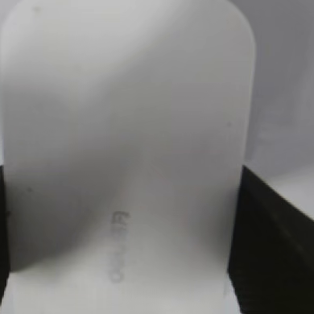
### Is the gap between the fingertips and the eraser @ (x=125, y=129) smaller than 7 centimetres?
Yes

